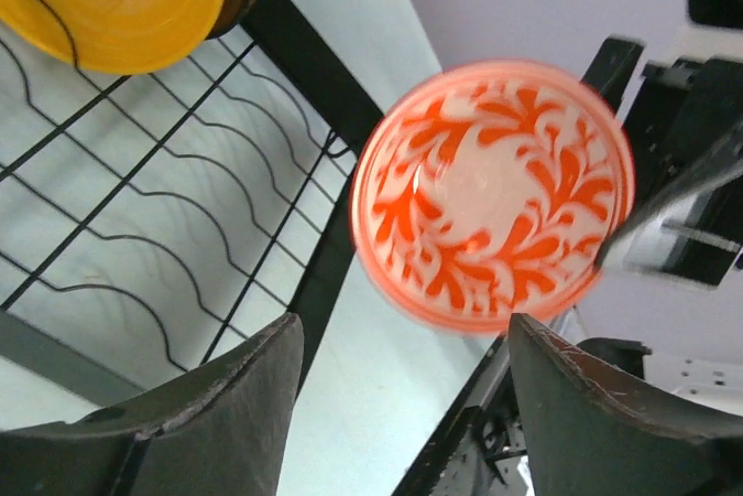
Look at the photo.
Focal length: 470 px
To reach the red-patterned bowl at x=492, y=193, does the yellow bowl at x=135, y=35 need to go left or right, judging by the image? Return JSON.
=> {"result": "right"}
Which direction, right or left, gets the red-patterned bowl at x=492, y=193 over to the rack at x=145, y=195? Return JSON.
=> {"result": "left"}
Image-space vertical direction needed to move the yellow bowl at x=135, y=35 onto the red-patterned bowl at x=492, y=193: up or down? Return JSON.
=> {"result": "down"}
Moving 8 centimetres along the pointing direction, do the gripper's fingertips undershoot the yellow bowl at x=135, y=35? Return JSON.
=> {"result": true}
